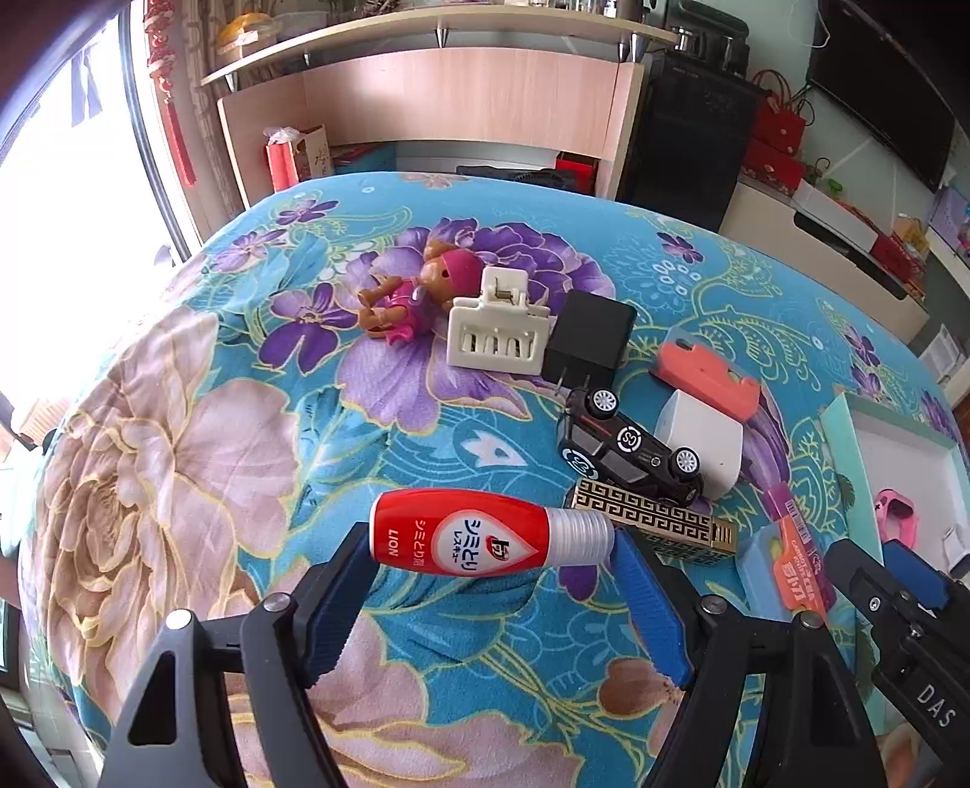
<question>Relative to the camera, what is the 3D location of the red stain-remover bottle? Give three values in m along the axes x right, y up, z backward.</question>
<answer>[-0.016, -0.029, -0.101]</answer>
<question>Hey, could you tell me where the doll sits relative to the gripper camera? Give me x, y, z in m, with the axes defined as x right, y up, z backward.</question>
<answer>[-0.024, 0.088, -0.197]</answer>
